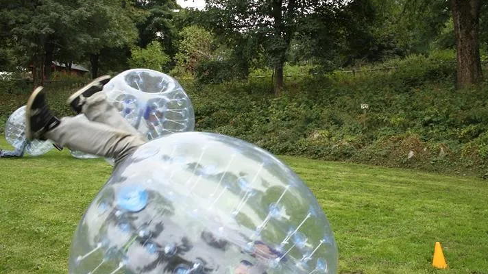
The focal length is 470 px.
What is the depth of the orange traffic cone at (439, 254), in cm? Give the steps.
Edge pixels: (435, 241), (444, 269)
True size: about 33.6 cm
Apparent size = sqrt((444 - 435)^2 + (269 - 241)^2) = 29 px
Depth = focal length * true size / apparent size = 470 * 33.6 / 29 = 544.6 cm
